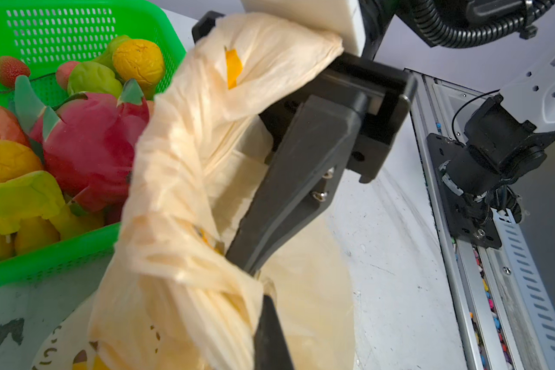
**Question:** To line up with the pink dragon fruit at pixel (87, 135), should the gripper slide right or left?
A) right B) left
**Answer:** B) left

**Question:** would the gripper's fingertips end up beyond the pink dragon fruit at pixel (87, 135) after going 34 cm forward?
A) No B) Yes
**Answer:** B) Yes

